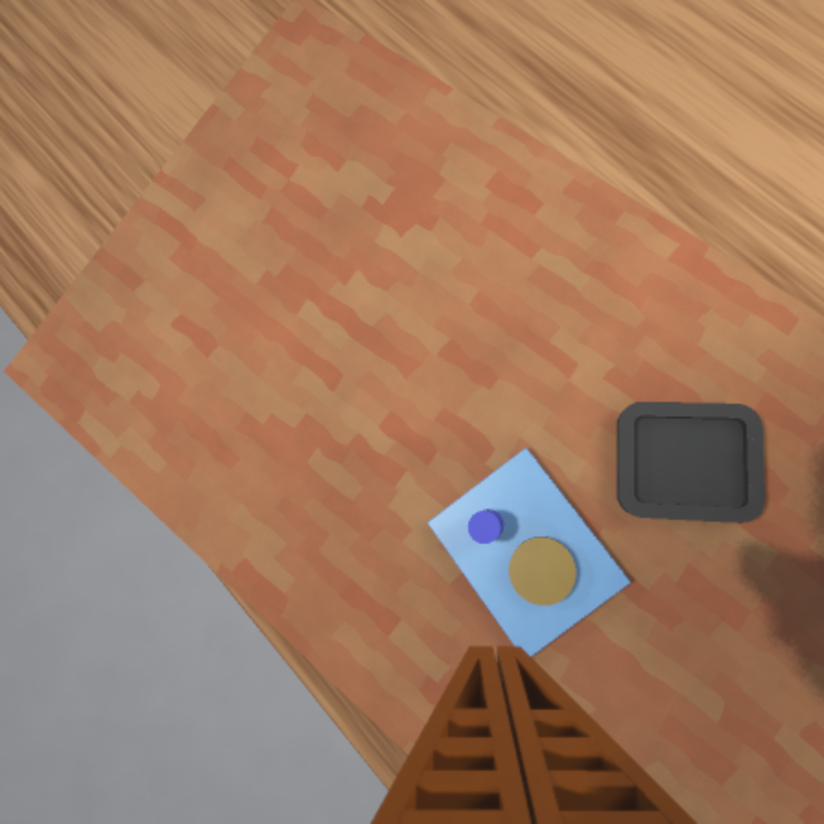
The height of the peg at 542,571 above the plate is 9mm.
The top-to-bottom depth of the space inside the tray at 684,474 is 9mm.
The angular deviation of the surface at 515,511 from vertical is 90 degrees.
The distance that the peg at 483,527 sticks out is 30mm.
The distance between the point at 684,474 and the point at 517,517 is 103mm.
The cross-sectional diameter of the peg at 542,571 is 39mm.
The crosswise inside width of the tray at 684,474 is 51mm.
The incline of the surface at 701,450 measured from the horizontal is 0 degrees.
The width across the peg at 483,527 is 19mm.
